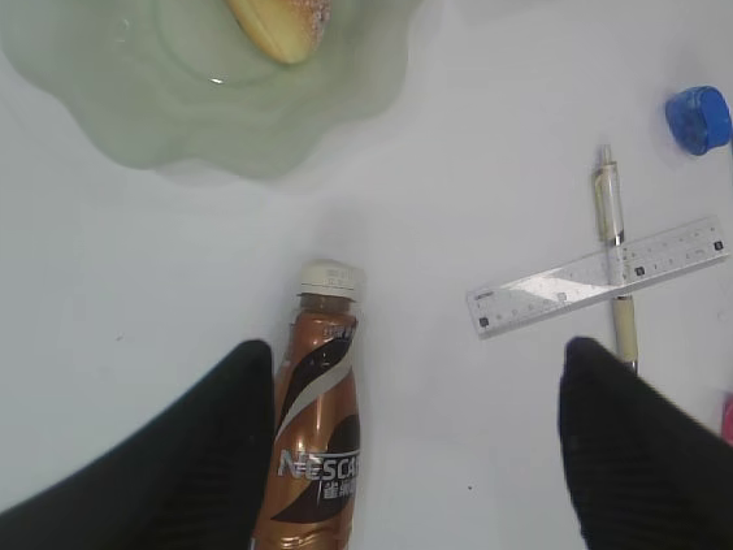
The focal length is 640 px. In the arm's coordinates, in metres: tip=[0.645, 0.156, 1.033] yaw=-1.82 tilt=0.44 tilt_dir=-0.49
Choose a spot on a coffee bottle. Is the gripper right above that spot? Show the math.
Coffee bottle: pixel (316, 447)
Spot straight below the gripper: (363, 296)
Error right in the picture ≈ -0.024 m
Error up in the picture ≈ -0.071 m
Picture right, in the arm's axes = (cos(yaw), sin(yaw)) = (cos(-1.82), sin(-1.82)) = (-0.247, -0.969)
Picture up, in the arm's axes = (-sin(yaw), cos(yaw)) = (0.969, -0.247)
Move = error right × picture right + error up × picture up = -0.024 × (-0.247, -0.969) + (-0.071) × (0.969, -0.247) = (-0.063, 0.041) m
Goal = tip + move = (0.645, 0.156) + (-0.063, 0.041) = (0.582, 0.197) m
Length of the move = √((-0.063)² + 0.041²) = 0.075 m
Lined up (within 0.02 m)? 0.075 ≥ 0.02, so no
